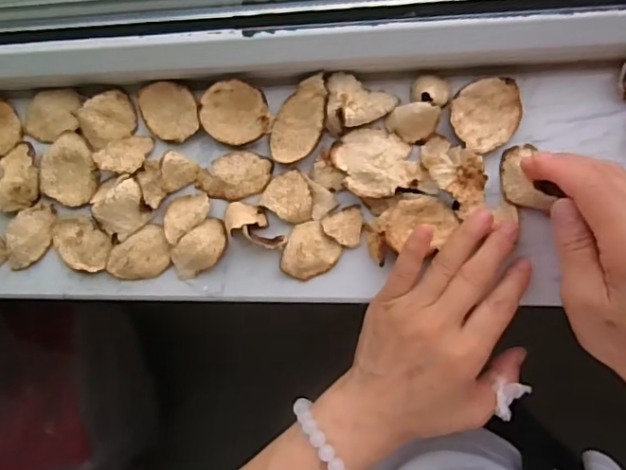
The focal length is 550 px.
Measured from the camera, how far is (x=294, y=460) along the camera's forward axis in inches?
13.92

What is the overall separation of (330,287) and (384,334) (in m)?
0.051

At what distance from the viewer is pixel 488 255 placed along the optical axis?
34.2cm

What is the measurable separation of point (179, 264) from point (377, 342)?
0.483 feet

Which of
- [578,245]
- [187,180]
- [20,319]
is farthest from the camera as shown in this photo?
[20,319]

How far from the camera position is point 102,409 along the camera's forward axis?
3.074 feet

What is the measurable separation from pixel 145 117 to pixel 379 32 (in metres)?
0.176

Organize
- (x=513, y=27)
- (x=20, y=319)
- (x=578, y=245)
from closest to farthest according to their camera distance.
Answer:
1. (x=578, y=245)
2. (x=513, y=27)
3. (x=20, y=319)

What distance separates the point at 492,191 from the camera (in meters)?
0.375

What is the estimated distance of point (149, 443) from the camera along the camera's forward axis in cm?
101.6

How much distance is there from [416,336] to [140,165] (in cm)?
22.5

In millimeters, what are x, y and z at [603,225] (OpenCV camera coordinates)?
(151, -5, 298)

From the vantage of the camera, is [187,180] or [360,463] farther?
[187,180]

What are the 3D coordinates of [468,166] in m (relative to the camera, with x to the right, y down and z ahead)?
(0.098, -0.043, 0.357)

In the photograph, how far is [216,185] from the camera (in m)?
0.387

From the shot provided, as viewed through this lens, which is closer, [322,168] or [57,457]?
[322,168]

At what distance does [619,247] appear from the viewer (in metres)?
0.293

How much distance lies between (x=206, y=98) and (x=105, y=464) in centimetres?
76.0

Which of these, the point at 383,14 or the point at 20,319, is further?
the point at 20,319

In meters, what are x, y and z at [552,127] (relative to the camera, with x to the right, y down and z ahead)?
(0.155, -0.070, 0.371)

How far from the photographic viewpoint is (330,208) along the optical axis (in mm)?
381

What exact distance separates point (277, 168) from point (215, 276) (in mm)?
88

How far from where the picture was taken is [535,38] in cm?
35.0
